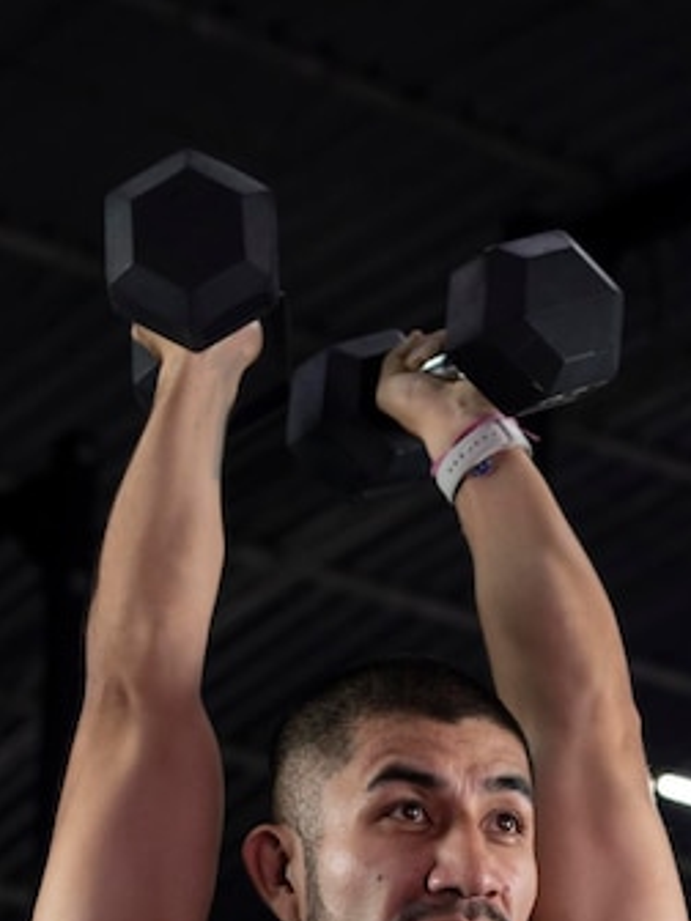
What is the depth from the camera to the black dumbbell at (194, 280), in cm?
169.8
